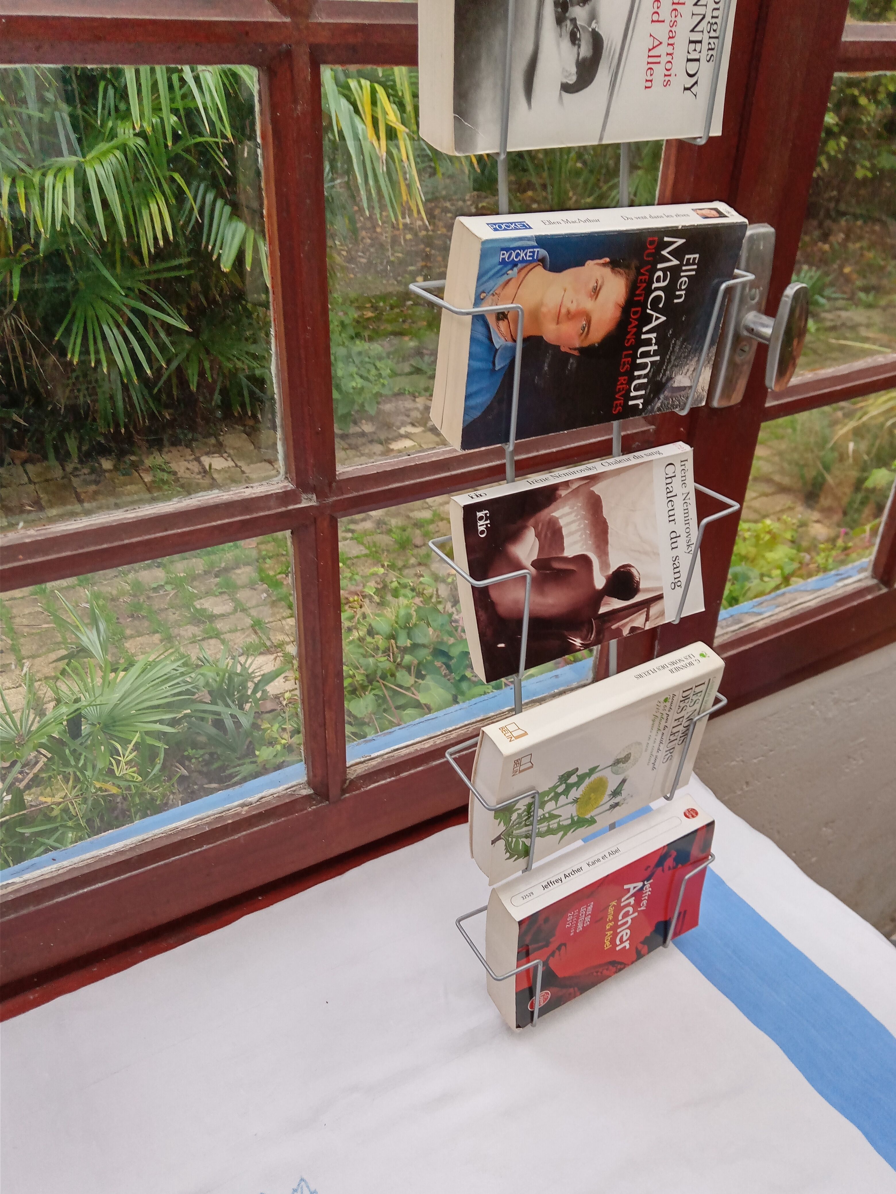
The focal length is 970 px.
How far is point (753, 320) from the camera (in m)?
0.73
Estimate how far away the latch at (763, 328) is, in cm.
74.2
